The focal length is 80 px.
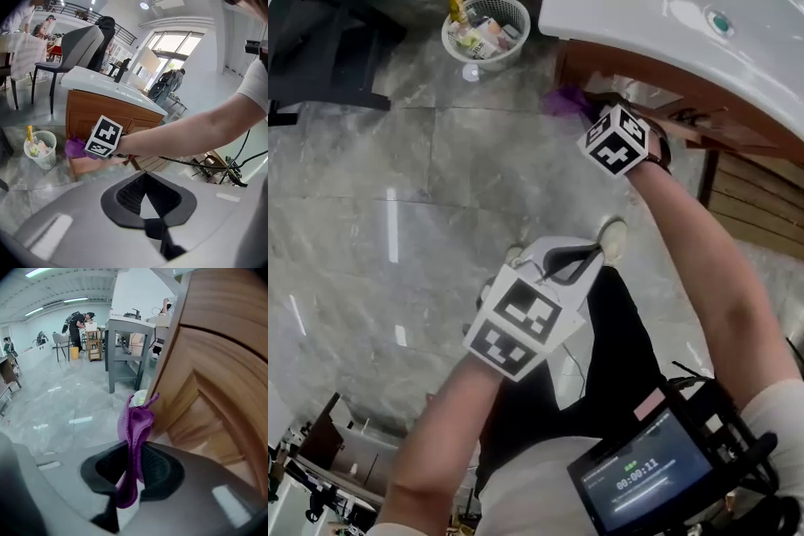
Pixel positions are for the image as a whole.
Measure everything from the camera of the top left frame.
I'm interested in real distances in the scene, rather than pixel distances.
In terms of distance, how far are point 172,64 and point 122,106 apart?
4170 mm

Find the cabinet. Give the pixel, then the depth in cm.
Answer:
(89, 113), 27.9 cm

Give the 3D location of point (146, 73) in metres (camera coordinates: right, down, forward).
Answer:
(0.492, -2.668, 2.933)

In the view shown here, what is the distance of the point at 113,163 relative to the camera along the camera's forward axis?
0.820 meters

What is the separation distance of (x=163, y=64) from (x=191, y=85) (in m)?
2.066

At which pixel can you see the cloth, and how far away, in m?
[74,146], 0.272 m

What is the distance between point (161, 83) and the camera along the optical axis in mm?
1685

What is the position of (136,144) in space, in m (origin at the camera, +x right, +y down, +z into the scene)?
(0.005, 0.027, 0.210)

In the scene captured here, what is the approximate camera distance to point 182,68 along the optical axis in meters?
2.081

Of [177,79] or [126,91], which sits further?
[177,79]

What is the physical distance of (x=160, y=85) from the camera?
5.637 feet

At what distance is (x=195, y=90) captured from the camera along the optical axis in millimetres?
1925

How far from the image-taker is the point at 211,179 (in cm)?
145.7

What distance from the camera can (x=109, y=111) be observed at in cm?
32.6

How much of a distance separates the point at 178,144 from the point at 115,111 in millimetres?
285

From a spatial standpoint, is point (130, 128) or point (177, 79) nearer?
point (130, 128)

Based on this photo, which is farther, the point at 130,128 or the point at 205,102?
the point at 205,102

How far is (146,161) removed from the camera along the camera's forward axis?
1114mm

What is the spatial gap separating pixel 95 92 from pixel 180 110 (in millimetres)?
2481
